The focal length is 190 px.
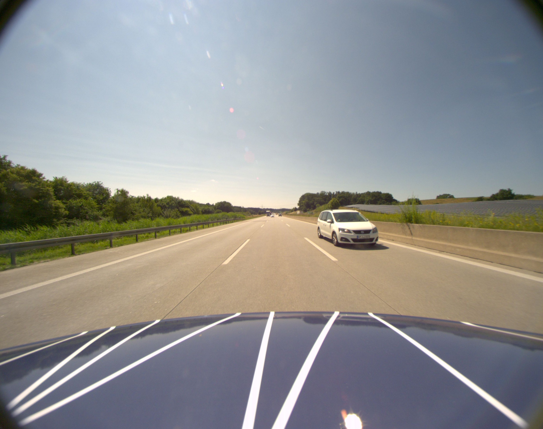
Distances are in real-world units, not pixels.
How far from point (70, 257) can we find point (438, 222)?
16.5 m

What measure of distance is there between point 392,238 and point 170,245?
1222 centimetres

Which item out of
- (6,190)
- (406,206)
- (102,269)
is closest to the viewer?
(102,269)

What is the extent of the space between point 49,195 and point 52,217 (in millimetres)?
2886

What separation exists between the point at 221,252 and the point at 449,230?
9.22 metres

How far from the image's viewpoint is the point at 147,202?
45022 mm

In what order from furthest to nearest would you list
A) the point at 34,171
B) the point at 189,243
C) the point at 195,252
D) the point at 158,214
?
the point at 158,214, the point at 34,171, the point at 189,243, the point at 195,252

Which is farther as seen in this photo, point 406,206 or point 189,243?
point 189,243

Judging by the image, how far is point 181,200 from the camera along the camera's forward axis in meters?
79.8

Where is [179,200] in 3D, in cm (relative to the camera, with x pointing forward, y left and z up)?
(7769, 3814, 647)

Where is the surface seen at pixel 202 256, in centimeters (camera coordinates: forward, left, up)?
(806, 295, -166)

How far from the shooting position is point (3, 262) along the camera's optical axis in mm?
7266

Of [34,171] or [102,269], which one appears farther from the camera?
[34,171]

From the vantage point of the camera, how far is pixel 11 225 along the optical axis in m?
23.3

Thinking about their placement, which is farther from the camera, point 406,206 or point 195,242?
point 195,242

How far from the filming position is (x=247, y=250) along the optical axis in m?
9.01

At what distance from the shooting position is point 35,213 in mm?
24121

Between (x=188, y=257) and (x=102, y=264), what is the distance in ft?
9.52

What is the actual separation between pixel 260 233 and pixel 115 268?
11.0m

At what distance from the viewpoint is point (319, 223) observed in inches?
508

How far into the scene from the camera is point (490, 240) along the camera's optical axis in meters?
5.49

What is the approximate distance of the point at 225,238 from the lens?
13765 millimetres

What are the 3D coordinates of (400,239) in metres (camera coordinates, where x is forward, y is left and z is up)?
(9.31, -6.22, -1.13)
